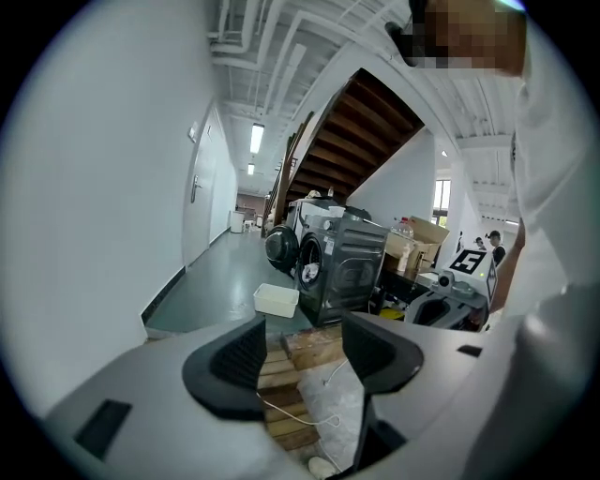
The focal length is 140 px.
Does pixel x=281, y=216 or pixel x=433, y=226 sit farther from the camera? Answer in JSON. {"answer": "pixel x=281, y=216"}
Length of the straight line joining pixel x=281, y=216 and pixel x=293, y=196 (meters)? Answer in JSON. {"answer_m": 0.51}
Which one is farther, camera-wise: pixel x=326, y=126 or pixel x=293, y=196? Answer in JSON. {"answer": "pixel x=293, y=196"}
What's the range from the camera to pixel x=247, y=303 (meters)? Answer in JSON. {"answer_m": 1.18}
Can you tell how far pixel x=307, y=183 is from the camera (meters)? Answer in JSON. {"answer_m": 2.49}
For this image, determine the depth of pixel x=221, y=179. In meters, please. Answer in JSON. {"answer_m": 2.83}
